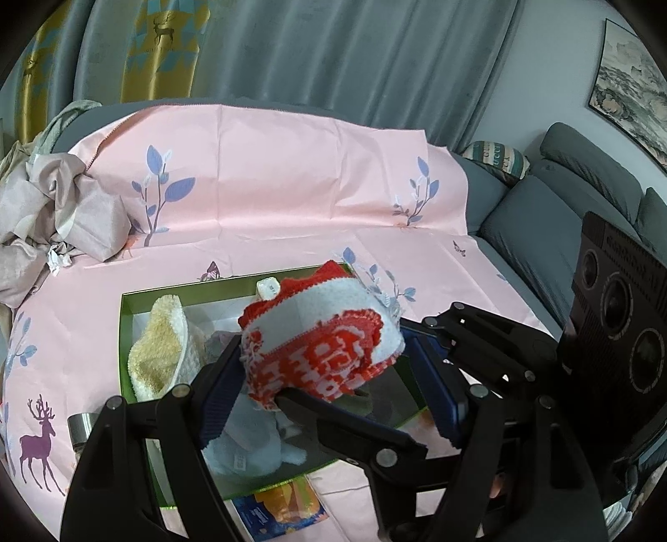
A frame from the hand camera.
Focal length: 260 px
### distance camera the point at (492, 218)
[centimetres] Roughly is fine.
82 centimeters

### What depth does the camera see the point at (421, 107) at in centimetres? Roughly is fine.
98 centimeters

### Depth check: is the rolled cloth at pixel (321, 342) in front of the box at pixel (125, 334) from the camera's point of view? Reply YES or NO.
YES

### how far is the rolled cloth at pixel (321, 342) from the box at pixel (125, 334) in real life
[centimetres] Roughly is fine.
21 centimeters

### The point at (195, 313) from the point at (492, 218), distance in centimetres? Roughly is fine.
98 centimeters

